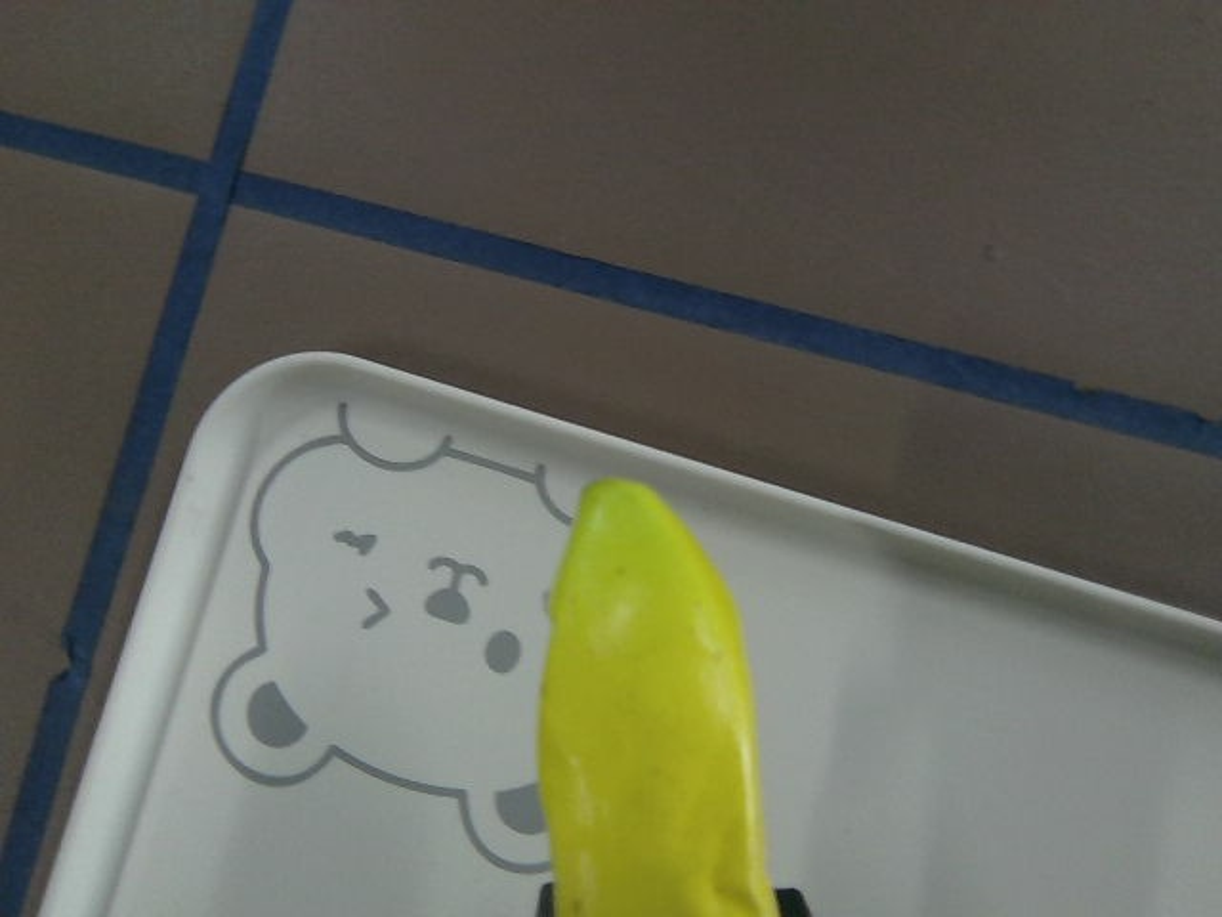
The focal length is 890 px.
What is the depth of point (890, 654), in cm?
22.1
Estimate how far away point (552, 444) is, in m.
0.229
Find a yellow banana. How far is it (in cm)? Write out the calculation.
Location: (650, 726)
Opposite edges: (541, 716), (753, 689)
Size in pixels = √((753 - 541)² + (716 - 689)²) = 214 px
Real size ≈ 3.4 cm
Depth = focal length · real size / size in pixels = 890 · 3.4 / 214 = 14.1 cm
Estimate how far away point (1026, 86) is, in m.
0.235
